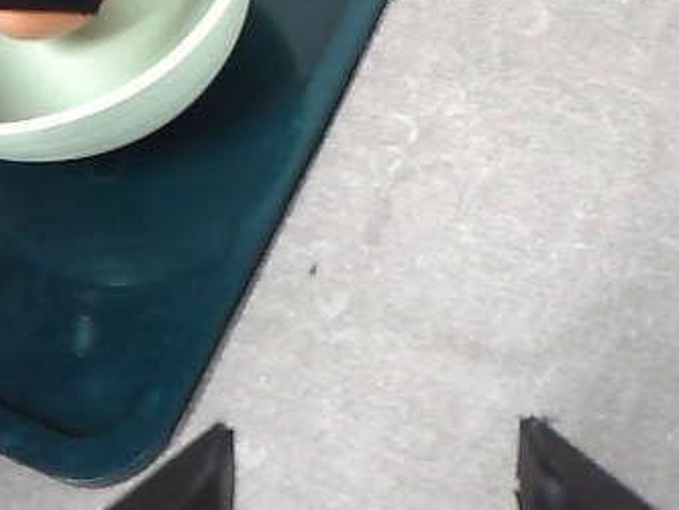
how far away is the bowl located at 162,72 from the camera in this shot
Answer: 25.4 cm
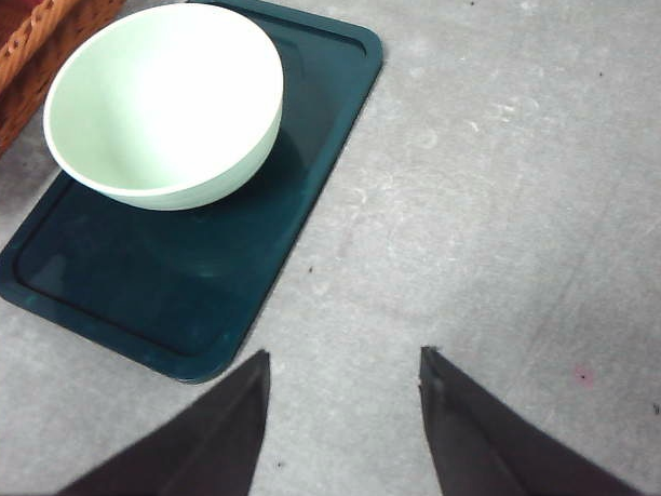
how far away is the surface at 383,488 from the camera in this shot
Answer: 24.3 cm
